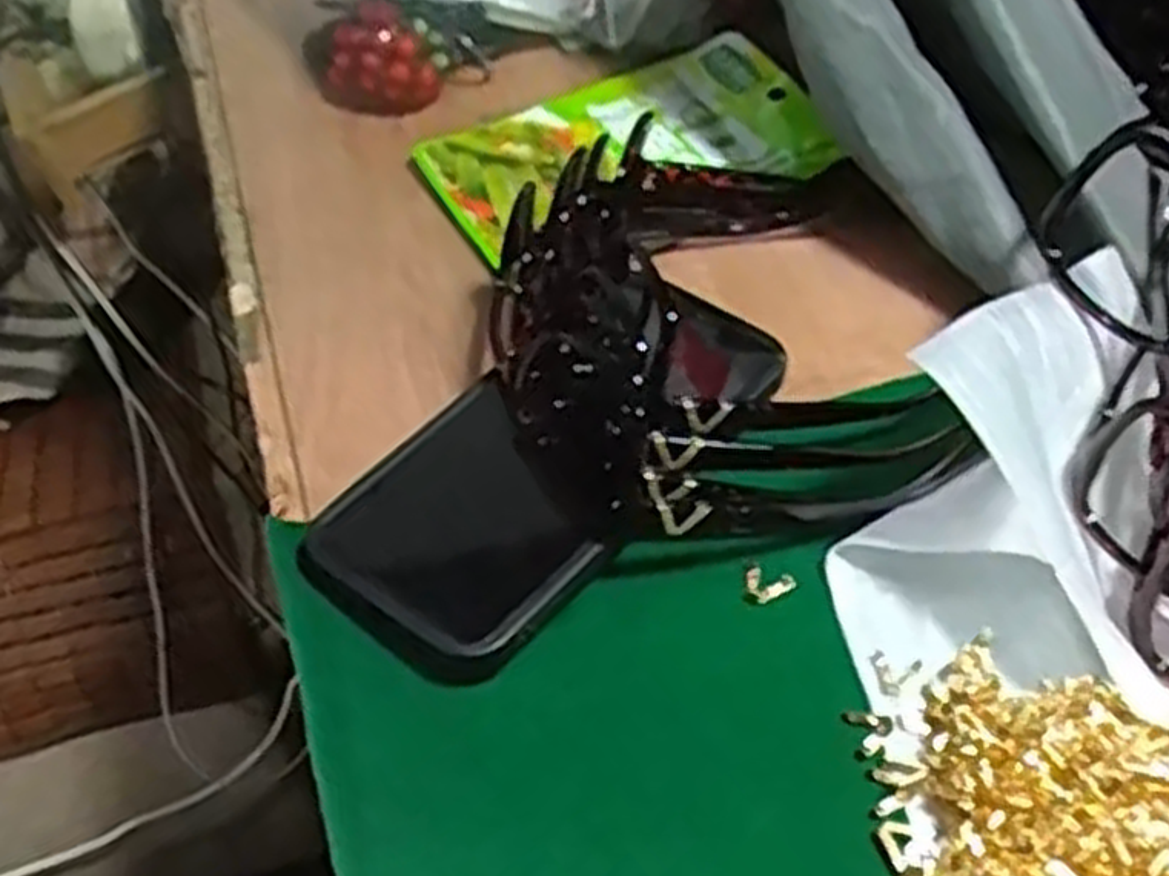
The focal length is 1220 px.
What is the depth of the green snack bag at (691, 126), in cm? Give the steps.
Opposite edges: (451, 220), (803, 93)
Actual size ≈ 15.4 cm
Size in pixels = √((803 − 451)² + (220 − 93)²) = 374 px
Distance from the camera = focal length × actual size ÷ size in pixels = 1220 × 15.4 ÷ 374 = 50.2 cm
